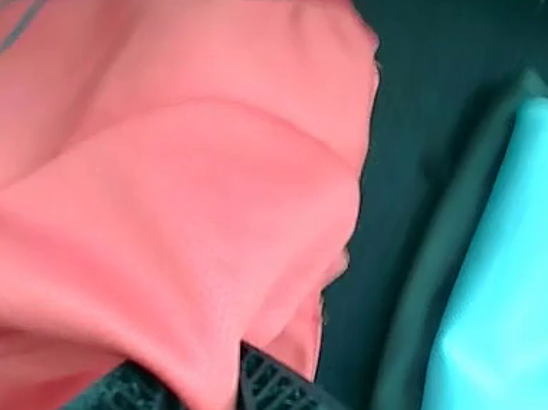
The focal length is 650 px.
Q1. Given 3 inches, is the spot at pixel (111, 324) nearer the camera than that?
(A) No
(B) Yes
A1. (A)

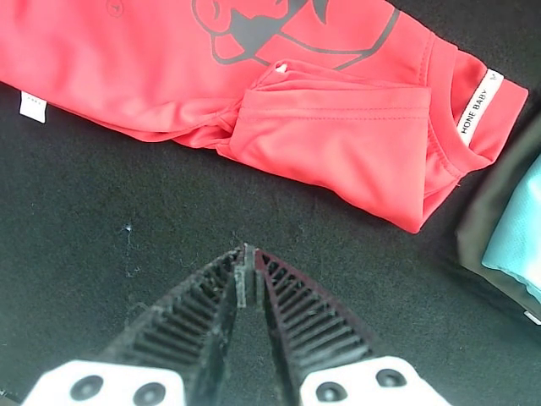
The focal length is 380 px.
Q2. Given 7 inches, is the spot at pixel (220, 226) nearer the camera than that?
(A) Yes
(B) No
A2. (B)

